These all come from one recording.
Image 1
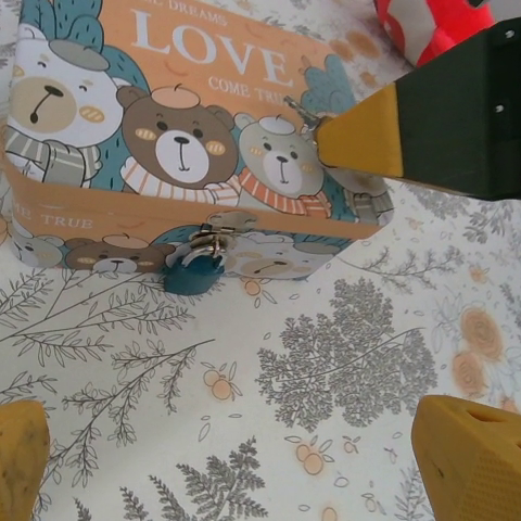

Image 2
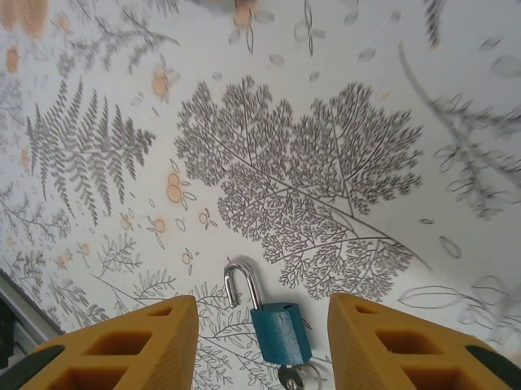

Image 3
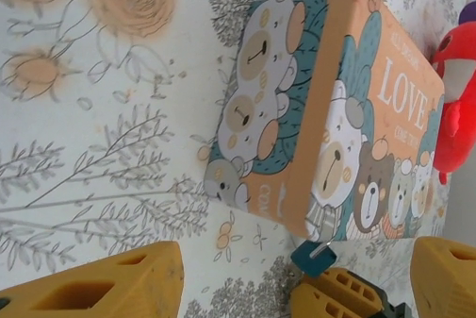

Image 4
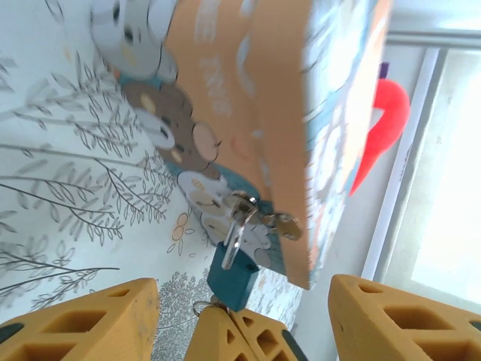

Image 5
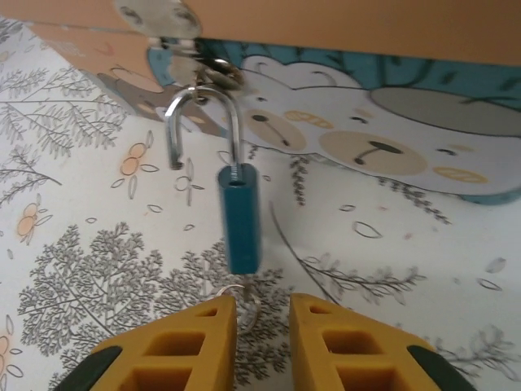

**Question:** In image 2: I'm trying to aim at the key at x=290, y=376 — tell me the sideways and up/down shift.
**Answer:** The offset is 1.3 centimeters to the right and 6.9 centimeters down.

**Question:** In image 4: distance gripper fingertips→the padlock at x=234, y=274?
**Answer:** Roughly 4.9 centimeters.

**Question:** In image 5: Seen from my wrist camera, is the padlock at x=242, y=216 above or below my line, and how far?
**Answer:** It's 3.1 centimeters up.

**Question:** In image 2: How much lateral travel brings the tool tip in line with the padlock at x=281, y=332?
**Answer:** Just about 0.8 centimeters to the right.

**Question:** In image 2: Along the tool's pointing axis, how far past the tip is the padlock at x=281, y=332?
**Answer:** Roughly 3.1 centimeters ahead of the tips.

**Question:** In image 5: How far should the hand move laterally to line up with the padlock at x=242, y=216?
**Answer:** Close to 0.6 centimeters to the left.

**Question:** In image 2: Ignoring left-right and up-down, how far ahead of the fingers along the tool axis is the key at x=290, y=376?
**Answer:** Around 2.6 centimeters forward.

